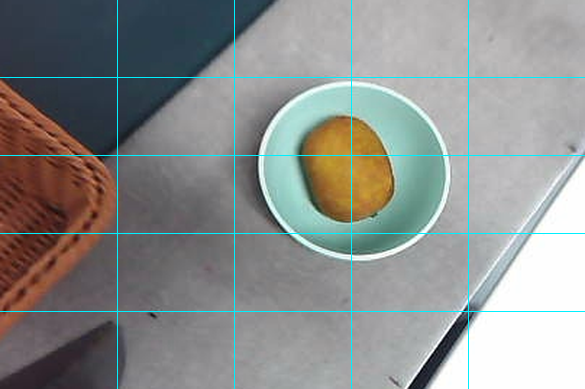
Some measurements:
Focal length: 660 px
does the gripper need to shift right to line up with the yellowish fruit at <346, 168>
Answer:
no
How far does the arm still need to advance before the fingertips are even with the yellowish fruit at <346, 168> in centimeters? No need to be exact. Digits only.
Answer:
30
